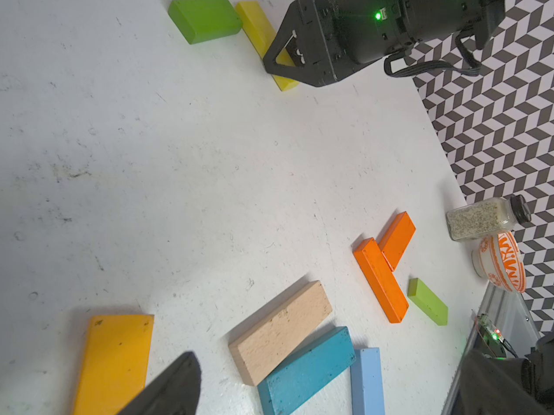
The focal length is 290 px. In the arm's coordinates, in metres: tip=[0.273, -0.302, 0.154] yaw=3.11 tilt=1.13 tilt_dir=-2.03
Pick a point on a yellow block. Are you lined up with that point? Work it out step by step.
Yellow block: at (113, 375)
Going straight down, the gripper lands at: (173, 357)
Error right in the picture ≈ -0.034 m
Error up in the picture ≈ -0.008 m
Picture right, in the arm's axes = (cos(yaw), sin(yaw)) = (cos(3.11), sin(3.11)) = (-1.000, 0.032)
Picture up, in the arm's axes = (-sin(yaw), cos(yaw)) = (-0.032, -1.000)
Move = error right × picture right + error up × picture up = -0.034 × (-1.000, 0.032) + (-0.008) × (-0.032, -1.000) = (0.034, 0.007) m
New position = tip + move = (0.273, -0.302) + (0.034, 0.007) = (0.307, -0.295) m
Length of the move = √(0.034² + 0.007²) = 0.035 m
Lined up (within 0.02 m)? 0.035 ≥ 0.02, so no
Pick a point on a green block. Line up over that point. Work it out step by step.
Green block: at (206, 19)
Going straight down, the gripper lands at: (173, 357)
Error right in the picture ≈ -0.037 m, after correcting for the viewing angle (in raw pixels, the point is right of the landing spot)
Error up in the picture ≈ 0.248 m
Picture right, in the arm's axes = (cos(yaw), sin(yaw)) = (cos(3.11), sin(3.11)) = (-1.000, 0.032)
Picture up, in the arm's axes = (-sin(yaw), cos(yaw)) = (-0.032, -1.000)
Move = error right × picture right + error up × picture up = -0.037 × (-1.000, 0.032) + 0.248 × (-0.032, -1.000) = (0.029, -0.249) m
New position = tip + move = (0.273, -0.302) + (0.029, -0.249) = (0.302, -0.551) m
Length of the move = √(0.029² + (-0.249)²) = 0.251 m
Lined up already (within 0.02 m)? 0.251 ≥ 0.02, so no
